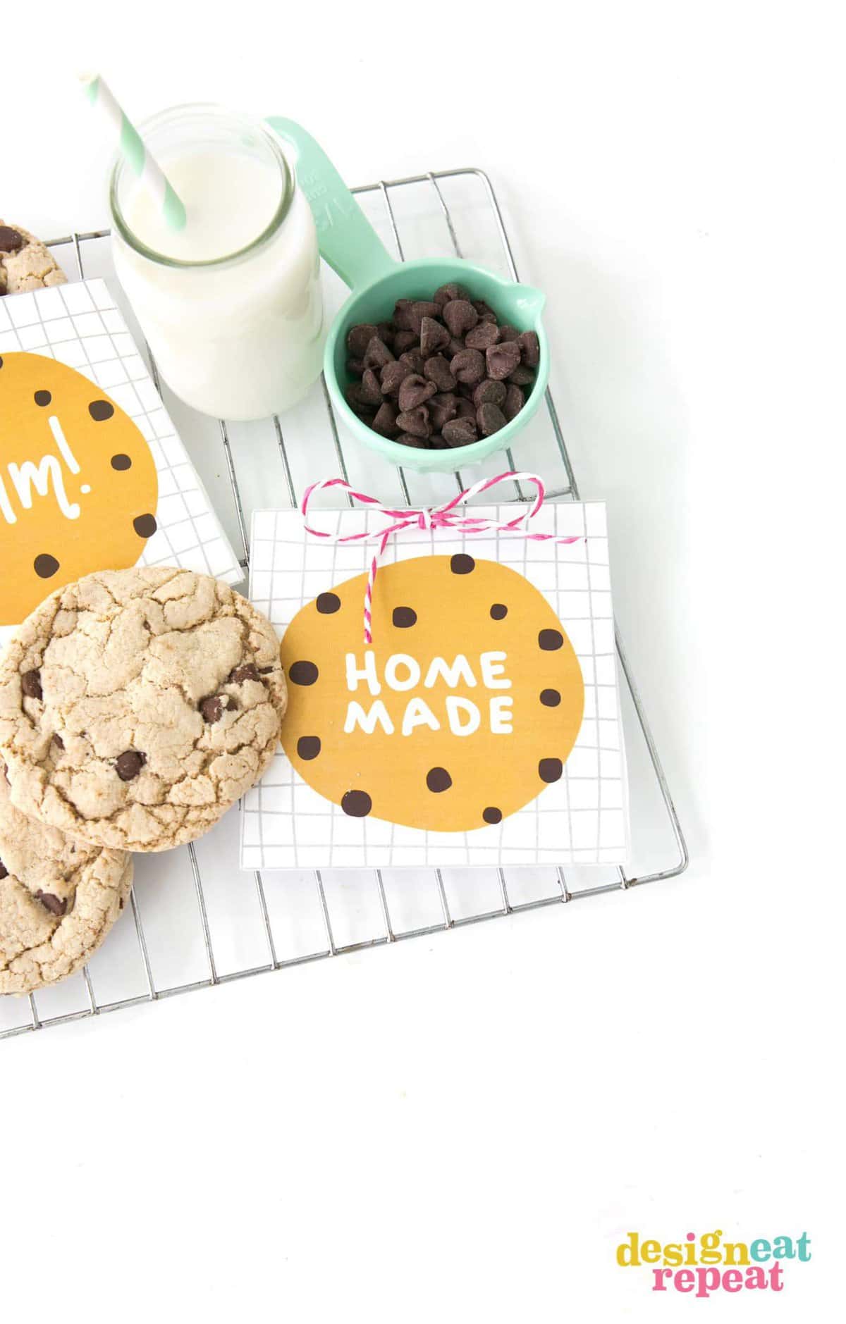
[request] Distance of the mint green measuring cup at x=392, y=286 relative to the pink and white striped twine at x=431, y=521?
A) 189 mm
B) 88 mm
[reply] B
[request] Distance of the pile of chocolate chips at x=440, y=371 relative to the glass jar of milk at x=221, y=265?
A) 90 mm
B) 127 mm
[reply] A
[request] Distance of the mint green striped paper straw at x=135, y=151 relative to the square grid-print card at x=440, y=695?
A) 204 mm
B) 318 mm
C) 495 mm
[reply] A
[request] Tell me the width of the square grid-print card at x=440, y=695 in the real world.
A) 237 mm
B) 118 mm
C) 59 mm
[reply] B
[request] Set the gripper width for the glass jar of milk: how wide is it?
A) 31 mm
B) 14 mm
C) 140 mm
D) 66 mm
[reply] D
